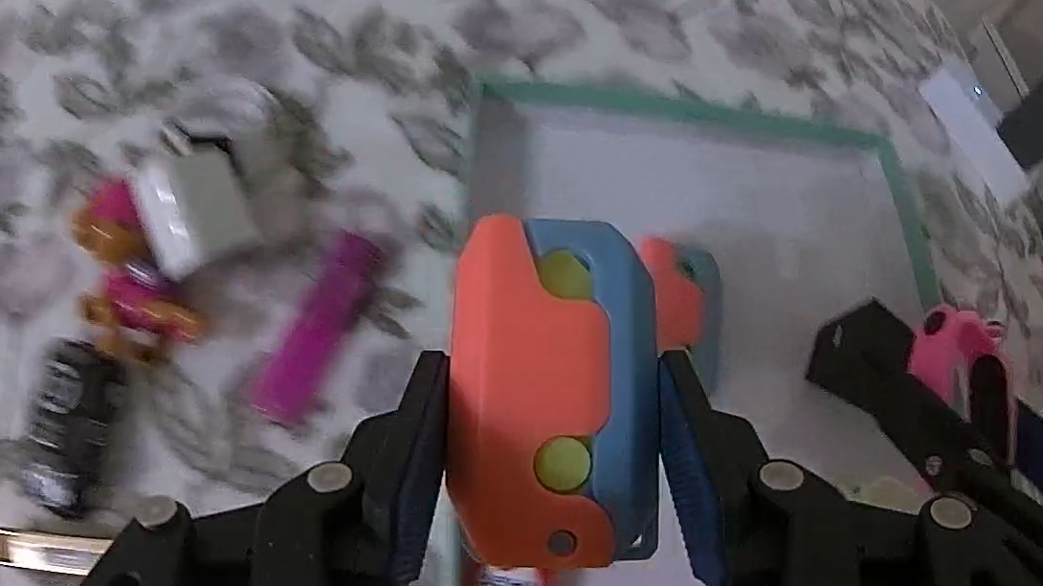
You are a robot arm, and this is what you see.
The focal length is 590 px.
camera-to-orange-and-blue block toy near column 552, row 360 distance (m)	0.108
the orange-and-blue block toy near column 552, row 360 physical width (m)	0.040
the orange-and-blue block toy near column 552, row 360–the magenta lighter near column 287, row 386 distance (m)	0.138
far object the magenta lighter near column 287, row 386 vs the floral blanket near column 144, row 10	floral blanket
